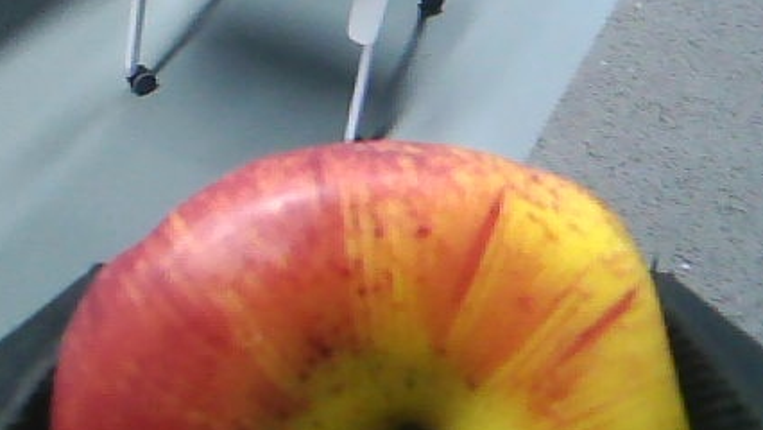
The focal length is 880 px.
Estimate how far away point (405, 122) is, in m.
1.828
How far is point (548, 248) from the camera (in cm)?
9.0
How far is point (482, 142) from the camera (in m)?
1.791
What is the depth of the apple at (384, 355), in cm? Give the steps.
True size: about 6.1 cm
Opposite edges: (60, 355), (668, 355)
Size in the image = 668 - 60 = 608 px
Depth = focal length * true size / size in the image = 880 * 6.1 / 608 = 8.8 cm
